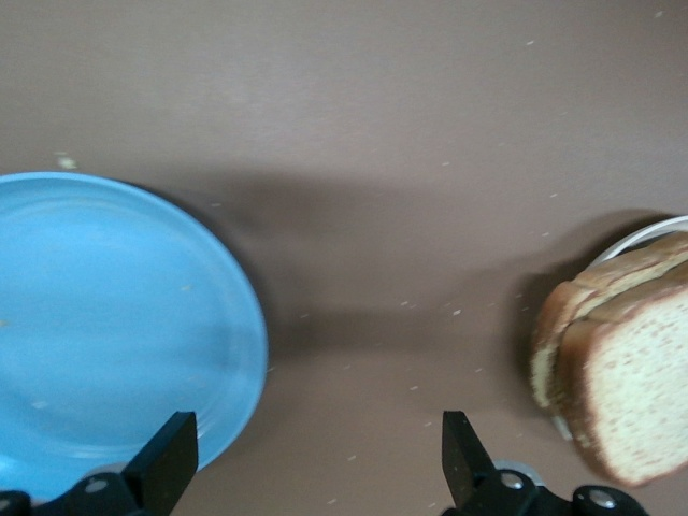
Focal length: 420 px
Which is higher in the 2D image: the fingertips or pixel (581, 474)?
In the 2D image, the fingertips appear higher than pixel (581, 474).
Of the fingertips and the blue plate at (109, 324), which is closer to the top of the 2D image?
The blue plate at (109, 324) is closer to the top edge than the fingertips.
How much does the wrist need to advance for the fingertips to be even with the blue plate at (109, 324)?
That'd be 82 mm.
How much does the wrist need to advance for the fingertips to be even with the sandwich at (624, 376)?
That'd be 81 mm.
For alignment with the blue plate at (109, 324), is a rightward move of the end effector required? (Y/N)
N
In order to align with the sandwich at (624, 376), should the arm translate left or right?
Right, I think.
